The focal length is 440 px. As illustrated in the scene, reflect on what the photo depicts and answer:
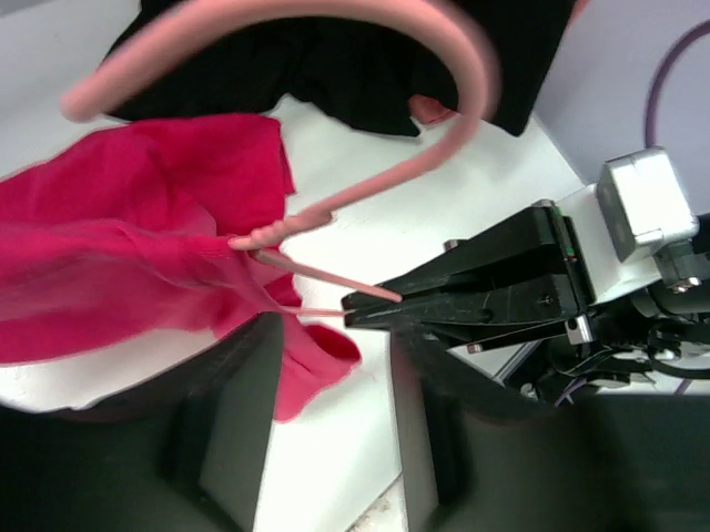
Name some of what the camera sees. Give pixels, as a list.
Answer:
- thin pink hanger (477, 83)

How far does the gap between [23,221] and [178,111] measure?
201 mm

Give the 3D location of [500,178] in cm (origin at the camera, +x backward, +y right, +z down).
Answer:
(-65.0, 22.6, -14.1)

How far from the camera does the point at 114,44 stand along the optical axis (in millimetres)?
515

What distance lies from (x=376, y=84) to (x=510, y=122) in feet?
0.61

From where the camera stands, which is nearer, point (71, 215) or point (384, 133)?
point (71, 215)

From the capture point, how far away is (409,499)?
4.23 inches

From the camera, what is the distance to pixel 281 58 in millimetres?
548

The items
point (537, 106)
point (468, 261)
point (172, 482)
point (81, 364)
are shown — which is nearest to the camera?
point (172, 482)

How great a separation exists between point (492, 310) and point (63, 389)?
0.42m

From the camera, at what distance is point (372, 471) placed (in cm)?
49.9

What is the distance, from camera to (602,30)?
0.59 meters

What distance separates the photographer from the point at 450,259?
0.821 feet

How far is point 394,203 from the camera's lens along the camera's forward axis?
58.5 cm

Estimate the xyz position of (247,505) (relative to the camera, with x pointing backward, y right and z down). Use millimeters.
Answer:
(-106, -25, 58)

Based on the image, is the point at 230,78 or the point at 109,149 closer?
the point at 109,149

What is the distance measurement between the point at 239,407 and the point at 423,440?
0.133 feet

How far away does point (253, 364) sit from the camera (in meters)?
0.11
